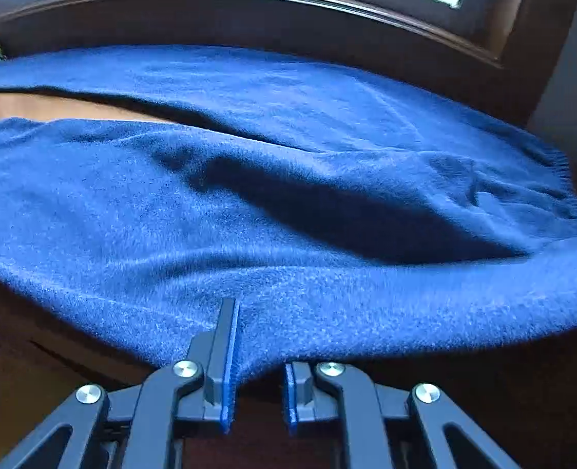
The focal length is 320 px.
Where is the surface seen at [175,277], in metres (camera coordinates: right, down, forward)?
(-0.054, 0.021, 0.145)

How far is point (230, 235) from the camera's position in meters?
0.16

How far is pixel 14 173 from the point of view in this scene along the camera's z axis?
0.561ft

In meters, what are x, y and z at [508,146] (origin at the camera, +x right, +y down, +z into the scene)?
(0.271, -0.102, 0.305)

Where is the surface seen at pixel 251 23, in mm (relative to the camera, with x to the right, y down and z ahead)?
(-48, -310, 387)

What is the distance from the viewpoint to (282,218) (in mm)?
175

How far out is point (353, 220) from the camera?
0.556 feet

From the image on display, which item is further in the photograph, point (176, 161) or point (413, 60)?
point (413, 60)

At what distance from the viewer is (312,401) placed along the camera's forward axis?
0.241 feet

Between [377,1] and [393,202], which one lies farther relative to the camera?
[377,1]

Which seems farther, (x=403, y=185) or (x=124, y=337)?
(x=403, y=185)

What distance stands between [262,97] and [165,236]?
0.18 meters

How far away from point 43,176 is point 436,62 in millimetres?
510

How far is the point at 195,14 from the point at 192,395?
19.34 inches

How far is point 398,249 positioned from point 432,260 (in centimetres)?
2.3

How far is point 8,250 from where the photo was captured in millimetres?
132

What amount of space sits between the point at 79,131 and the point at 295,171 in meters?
0.18

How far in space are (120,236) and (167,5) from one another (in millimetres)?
414

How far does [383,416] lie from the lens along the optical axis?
6.7 centimetres

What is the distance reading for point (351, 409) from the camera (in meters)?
0.07

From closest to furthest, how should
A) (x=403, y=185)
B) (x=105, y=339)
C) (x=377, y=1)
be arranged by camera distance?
(x=105, y=339) → (x=403, y=185) → (x=377, y=1)

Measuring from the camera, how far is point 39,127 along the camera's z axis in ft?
0.67

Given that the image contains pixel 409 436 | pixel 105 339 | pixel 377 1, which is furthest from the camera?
pixel 377 1
